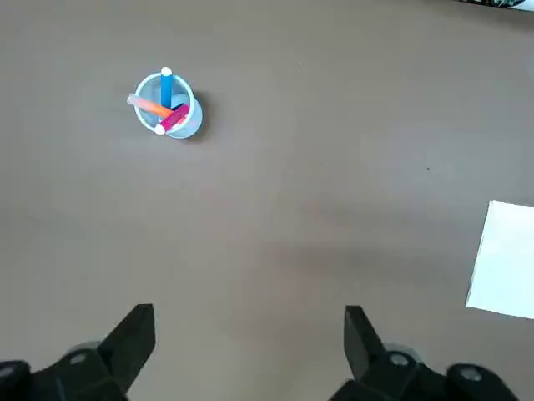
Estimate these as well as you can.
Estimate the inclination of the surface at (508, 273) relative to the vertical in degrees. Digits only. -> 90
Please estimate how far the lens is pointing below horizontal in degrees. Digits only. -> 84
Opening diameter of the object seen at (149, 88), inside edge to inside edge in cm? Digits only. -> 8
